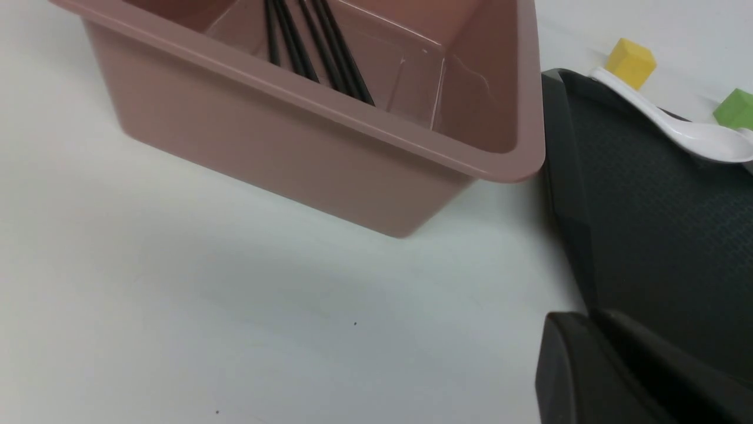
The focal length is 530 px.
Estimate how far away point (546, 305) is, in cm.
30.3
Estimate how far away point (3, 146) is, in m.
0.24
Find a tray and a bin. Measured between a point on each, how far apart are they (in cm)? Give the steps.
Tray: at (647, 224), depth ≈ 38.1 cm
Bin: at (264, 142), depth ≈ 23.9 cm
Difference in the image plane ≈ 24.6 cm
Depth difference = 38.1 − 23.9 = 14.2 cm
Distance = √(difference in the image plane² + depth difference²) = √(24.6² + 14.2²) = 28.4 cm
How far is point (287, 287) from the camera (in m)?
0.25
